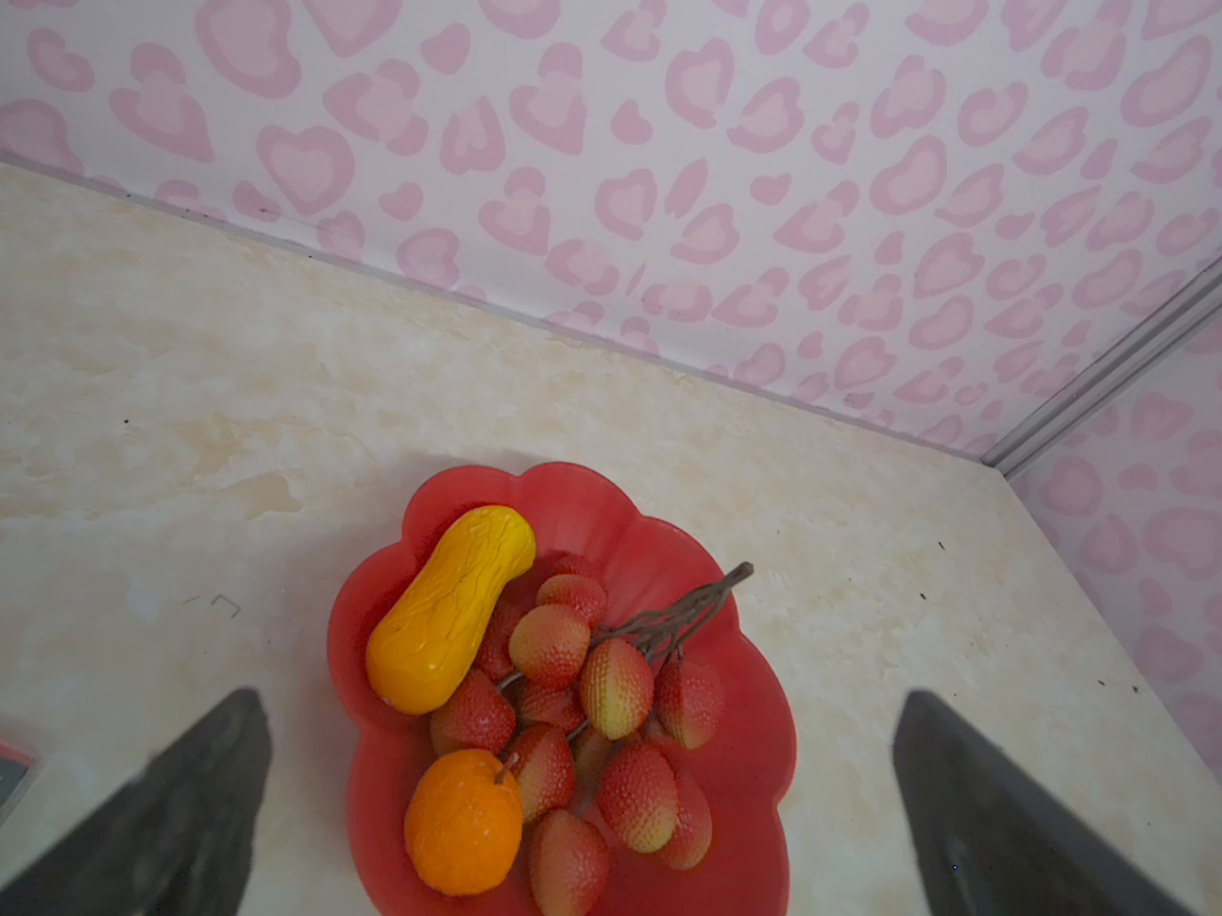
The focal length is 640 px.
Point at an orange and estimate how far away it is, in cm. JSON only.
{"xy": [463, 822], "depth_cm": 25.3}
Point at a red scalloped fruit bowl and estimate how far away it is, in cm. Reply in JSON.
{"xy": [576, 508], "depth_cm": 41.3}
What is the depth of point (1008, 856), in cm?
7.0
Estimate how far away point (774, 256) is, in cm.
62.4
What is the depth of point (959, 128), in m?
0.563
